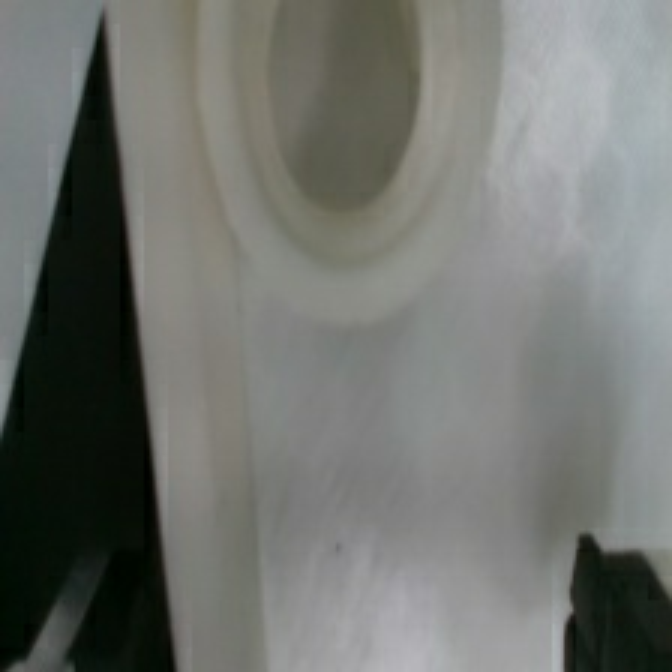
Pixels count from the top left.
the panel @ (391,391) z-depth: 9.5 centimeters.
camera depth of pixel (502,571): 10.3 centimeters.
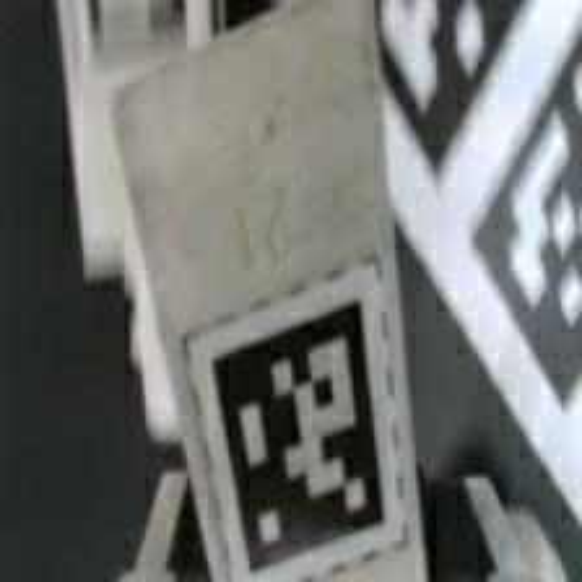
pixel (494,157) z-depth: 12.2 centimeters.
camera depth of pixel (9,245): 12.1 centimeters.
